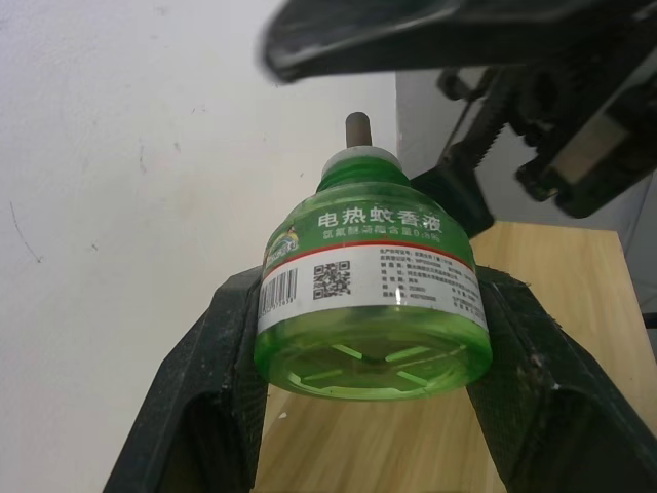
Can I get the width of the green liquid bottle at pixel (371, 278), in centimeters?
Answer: around 3.9 cm
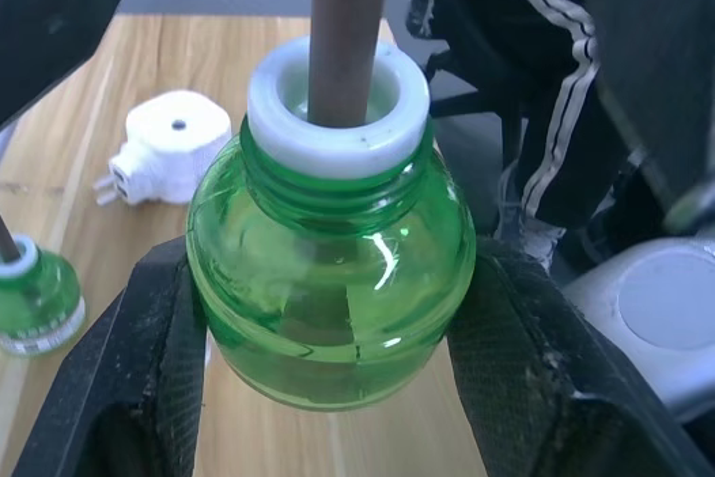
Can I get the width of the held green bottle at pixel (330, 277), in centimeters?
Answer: around 3.9 cm
